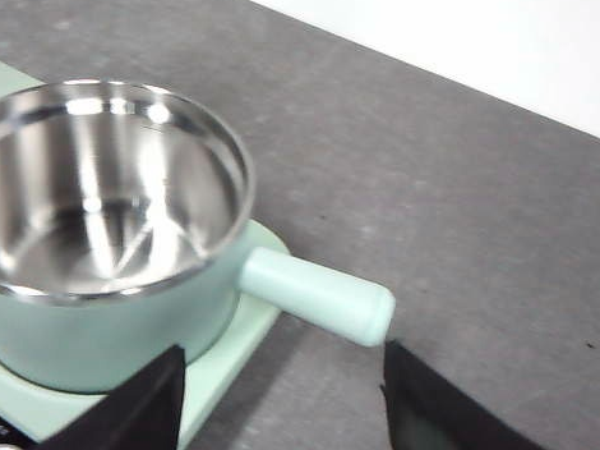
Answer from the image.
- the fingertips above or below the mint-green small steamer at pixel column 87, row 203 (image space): below
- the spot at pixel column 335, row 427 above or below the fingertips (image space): below
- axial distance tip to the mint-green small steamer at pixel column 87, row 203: 23.3 cm
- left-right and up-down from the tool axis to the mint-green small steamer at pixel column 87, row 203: left by 12.1 cm / down by 4.5 cm
